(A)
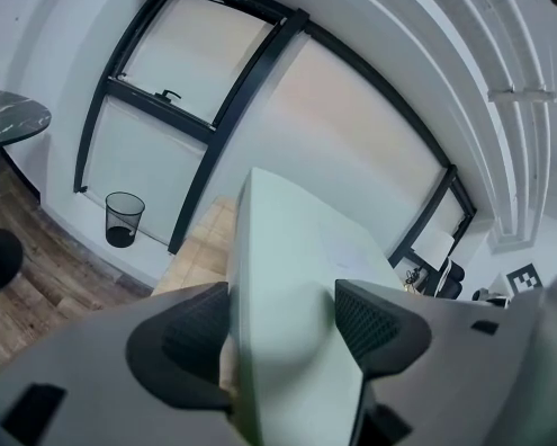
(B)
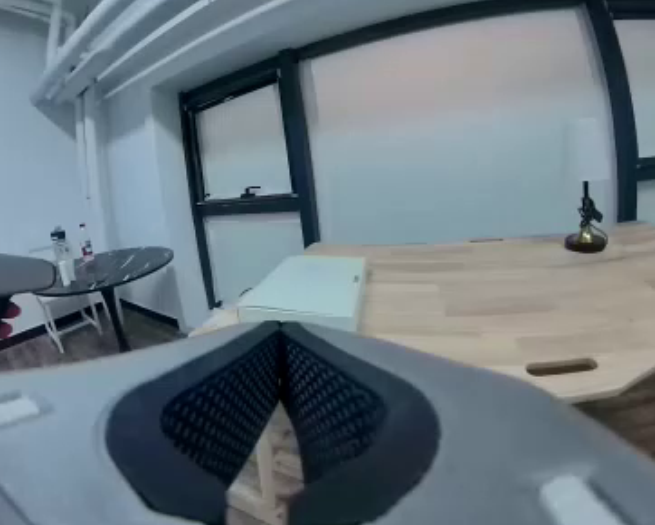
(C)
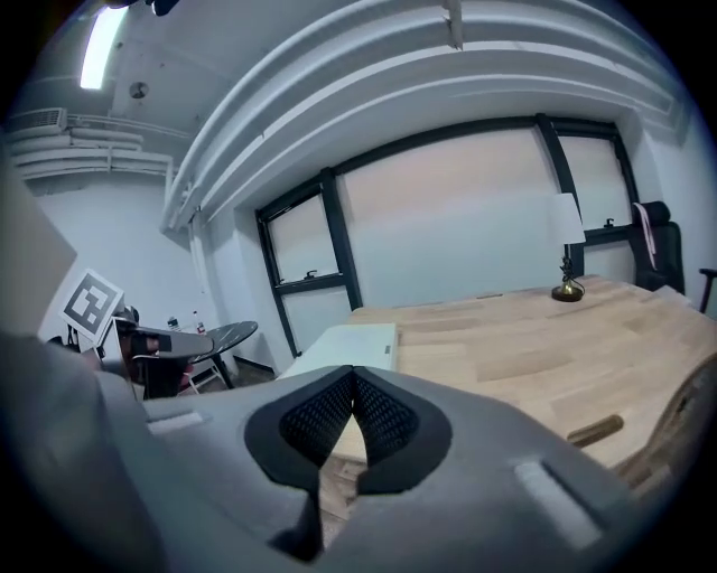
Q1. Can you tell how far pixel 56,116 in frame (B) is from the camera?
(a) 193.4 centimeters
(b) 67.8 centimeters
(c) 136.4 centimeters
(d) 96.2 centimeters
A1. (c) 136.4 centimeters

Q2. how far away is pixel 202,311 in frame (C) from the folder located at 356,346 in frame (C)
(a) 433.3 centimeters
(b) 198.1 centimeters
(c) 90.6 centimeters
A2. (b) 198.1 centimeters

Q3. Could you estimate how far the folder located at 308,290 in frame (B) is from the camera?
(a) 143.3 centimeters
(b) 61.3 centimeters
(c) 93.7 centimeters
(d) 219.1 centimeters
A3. (b) 61.3 centimeters

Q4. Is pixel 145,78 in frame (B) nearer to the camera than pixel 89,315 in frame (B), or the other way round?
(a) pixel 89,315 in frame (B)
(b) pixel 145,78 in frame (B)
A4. (b) pixel 145,78 in frame (B)

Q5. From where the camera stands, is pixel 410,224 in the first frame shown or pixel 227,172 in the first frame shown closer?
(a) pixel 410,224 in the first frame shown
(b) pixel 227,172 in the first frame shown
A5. (b) pixel 227,172 in the first frame shown

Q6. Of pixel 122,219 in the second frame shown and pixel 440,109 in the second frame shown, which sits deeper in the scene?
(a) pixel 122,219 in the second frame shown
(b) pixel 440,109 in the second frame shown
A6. (a) pixel 122,219 in the second frame shown

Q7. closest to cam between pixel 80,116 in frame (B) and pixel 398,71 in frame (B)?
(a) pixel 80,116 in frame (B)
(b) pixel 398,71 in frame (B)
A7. (b) pixel 398,71 in frame (B)

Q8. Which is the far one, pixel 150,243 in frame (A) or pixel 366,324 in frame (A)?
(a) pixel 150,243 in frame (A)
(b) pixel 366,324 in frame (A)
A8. (a) pixel 150,243 in frame (A)

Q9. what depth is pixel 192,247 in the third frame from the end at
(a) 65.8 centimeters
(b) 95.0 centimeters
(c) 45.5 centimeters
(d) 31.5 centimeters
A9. (d) 31.5 centimeters

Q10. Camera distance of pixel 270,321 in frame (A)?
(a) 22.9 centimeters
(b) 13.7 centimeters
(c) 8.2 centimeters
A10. (c) 8.2 centimeters

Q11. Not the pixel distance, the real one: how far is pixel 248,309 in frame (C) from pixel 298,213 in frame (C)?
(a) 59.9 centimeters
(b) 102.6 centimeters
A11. (b) 102.6 centimeters

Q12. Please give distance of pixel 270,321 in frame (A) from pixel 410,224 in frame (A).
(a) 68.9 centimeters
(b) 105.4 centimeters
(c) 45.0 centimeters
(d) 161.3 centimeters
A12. (d) 161.3 centimeters

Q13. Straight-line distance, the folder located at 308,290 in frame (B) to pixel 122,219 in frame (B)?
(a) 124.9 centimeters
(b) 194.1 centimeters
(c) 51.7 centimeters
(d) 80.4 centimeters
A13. (b) 194.1 centimeters

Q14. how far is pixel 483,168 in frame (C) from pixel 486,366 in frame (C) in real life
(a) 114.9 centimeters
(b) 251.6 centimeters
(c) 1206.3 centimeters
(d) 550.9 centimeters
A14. (a) 114.9 centimeters

